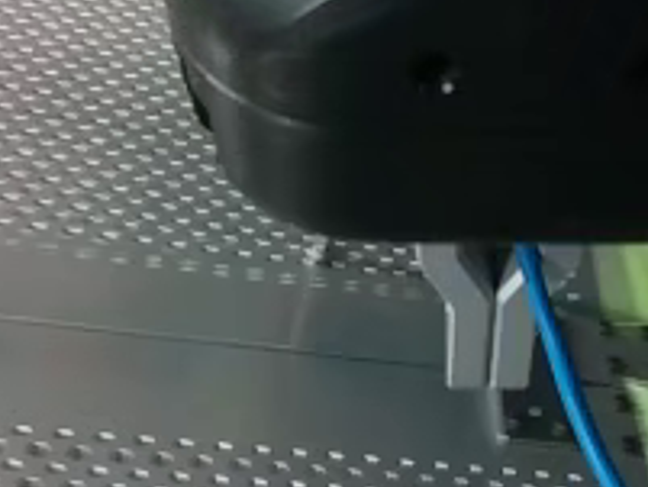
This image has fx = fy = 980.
Tell me the distance from the viewpoint to the spot at (172, 301).
Approximately 58.1 cm.
In this picture, how far from the camera is the spot at (314, 240)?
Around 63.5 cm.
Where along the depth axis is the spot at (53, 249), counting from the camera?
It's about 59.3 cm away.
Guess how far the spot at (175, 117) is from the lens.
69.1 cm from the camera.
In three-dimensional space, how far apart are the spot at (175, 117) and the spot at (140, 362)?
Best guess: 20.8 cm.
Tell me the distance from the camera to the spot at (182, 130).
The depth is 68.3 cm.
